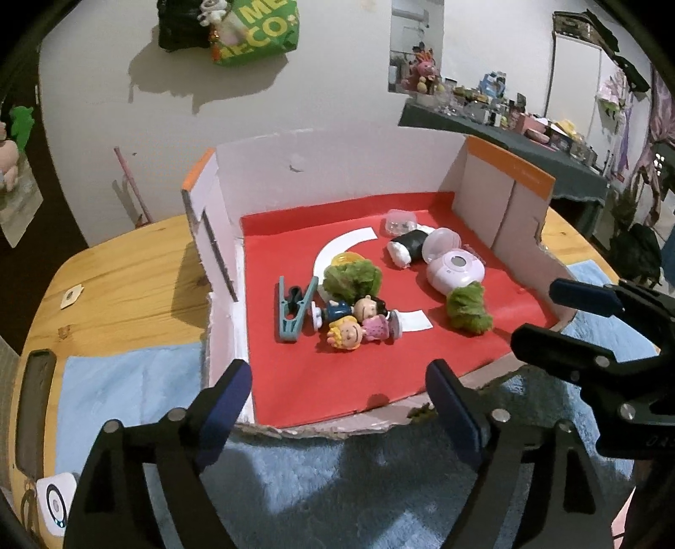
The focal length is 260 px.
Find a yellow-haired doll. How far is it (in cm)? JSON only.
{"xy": [345, 332], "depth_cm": 16.1}
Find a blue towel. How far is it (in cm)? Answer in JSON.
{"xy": [397, 488], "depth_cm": 11.3}
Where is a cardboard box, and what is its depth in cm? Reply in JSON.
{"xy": [249, 191], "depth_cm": 22.7}
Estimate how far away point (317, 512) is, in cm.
10.4
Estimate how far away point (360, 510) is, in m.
0.105
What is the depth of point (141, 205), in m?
0.931
